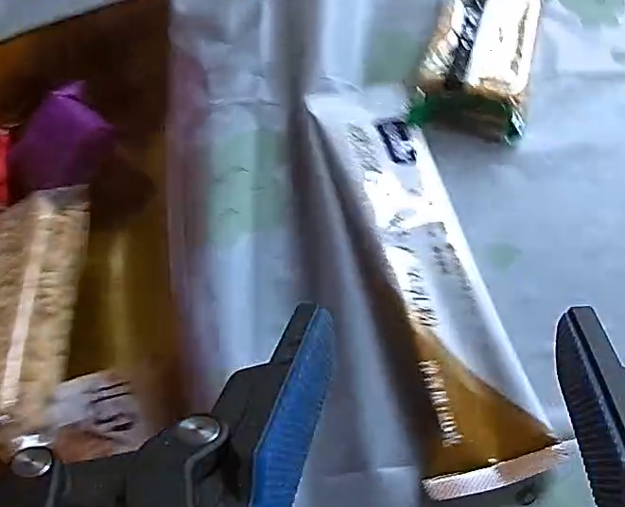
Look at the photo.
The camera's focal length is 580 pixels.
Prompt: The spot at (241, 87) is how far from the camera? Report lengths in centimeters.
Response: approx. 27.2 centimeters

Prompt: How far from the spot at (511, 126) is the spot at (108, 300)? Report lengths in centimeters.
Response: approx. 18.2 centimeters

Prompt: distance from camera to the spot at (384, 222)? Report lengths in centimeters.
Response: approx. 20.6 centimeters

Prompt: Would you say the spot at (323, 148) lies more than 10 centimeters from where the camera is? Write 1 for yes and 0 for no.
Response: 1

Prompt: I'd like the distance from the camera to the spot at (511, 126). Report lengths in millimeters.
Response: approx. 229 millimeters

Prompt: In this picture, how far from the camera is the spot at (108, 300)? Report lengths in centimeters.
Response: approx. 22.7 centimeters

